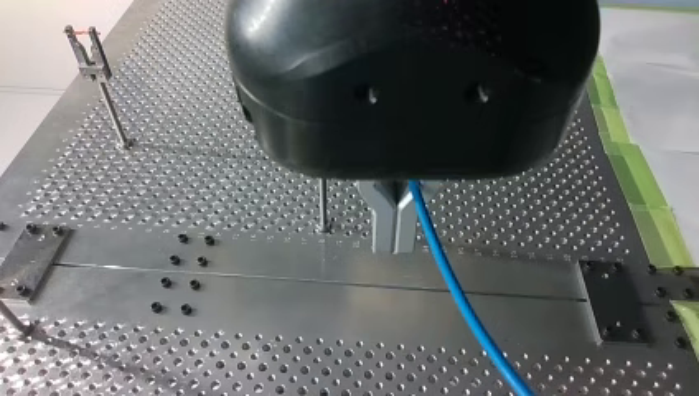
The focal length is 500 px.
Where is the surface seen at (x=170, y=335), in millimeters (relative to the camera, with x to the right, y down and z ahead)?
(-179, 124, 493)

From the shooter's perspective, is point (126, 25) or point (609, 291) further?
point (126, 25)

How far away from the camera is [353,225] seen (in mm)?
596

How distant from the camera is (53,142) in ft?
2.227

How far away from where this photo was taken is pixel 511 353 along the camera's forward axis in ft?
1.610

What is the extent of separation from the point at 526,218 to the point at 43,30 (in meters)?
1.774

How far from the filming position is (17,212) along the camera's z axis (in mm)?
595

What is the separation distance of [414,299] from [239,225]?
8.73 inches

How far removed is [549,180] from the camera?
65.7cm

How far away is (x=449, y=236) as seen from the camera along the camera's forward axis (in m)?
0.587

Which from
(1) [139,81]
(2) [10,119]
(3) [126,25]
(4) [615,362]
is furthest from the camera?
(2) [10,119]

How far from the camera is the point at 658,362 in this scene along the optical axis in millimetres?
488

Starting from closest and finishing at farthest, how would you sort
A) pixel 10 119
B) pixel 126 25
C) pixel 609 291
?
pixel 609 291 → pixel 126 25 → pixel 10 119

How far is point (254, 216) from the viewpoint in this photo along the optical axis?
1.968ft

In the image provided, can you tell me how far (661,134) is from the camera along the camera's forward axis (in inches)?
28.69

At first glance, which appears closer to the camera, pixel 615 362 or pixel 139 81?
pixel 615 362

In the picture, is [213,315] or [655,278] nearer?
[213,315]

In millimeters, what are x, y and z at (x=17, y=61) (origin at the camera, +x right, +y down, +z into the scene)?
(-1206, -527, 1798)

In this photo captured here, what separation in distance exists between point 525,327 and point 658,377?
0.127 m

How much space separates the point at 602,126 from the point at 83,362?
723mm

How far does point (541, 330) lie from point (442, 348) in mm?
104

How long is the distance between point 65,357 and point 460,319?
0.385 metres

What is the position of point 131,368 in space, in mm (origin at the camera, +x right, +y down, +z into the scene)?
(-207, 149, 469)
